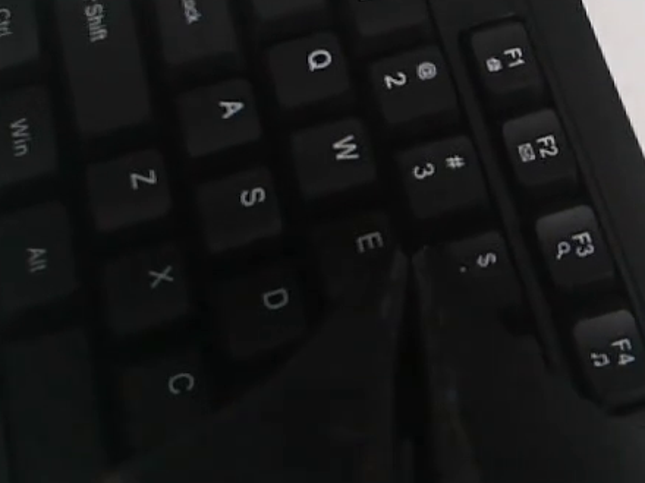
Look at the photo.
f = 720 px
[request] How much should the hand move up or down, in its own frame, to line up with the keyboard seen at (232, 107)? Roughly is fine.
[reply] The gripper-frame vertical offset from the gripper line to the keyboard seen at (232, 107) comes out to 1 inch up.
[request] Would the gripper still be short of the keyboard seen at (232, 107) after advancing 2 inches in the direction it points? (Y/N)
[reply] N
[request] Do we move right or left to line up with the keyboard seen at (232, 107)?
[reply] With the gripper as reference, the keyboard seen at (232, 107) sits to the left.
